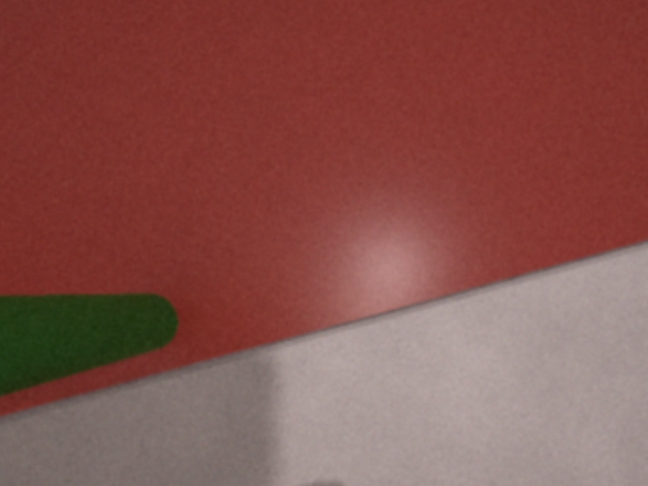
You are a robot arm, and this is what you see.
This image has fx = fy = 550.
[request] Quick one: depth of the spot at <2, 338>?
(A) 438 mm (B) 264 mm (C) 1204 mm (D) 726 mm
[reply] (A) 438 mm
[request] which of the spot at <449, 323> and the spot at <368, 64> does the camera see from farther away
(A) the spot at <449, 323> (B) the spot at <368, 64>
[reply] (B) the spot at <368, 64>
[request] Now determine: the spot at <613, 168> or the spot at <230, 432>, which is farther from the camera?
(A) the spot at <230, 432> (B) the spot at <613, 168>
[reply] (B) the spot at <613, 168>
[request] Could you estimate how far the spot at <289, 460> is from the camera?
(A) 216 mm (B) 314 mm (C) 148 mm (D) 458 mm
[reply] (A) 216 mm
[request] What's the distance from my viewpoint to the spot at <272, 475>?
(A) 34 mm (B) 63 mm (C) 117 mm (D) 215 mm
[reply] (D) 215 mm
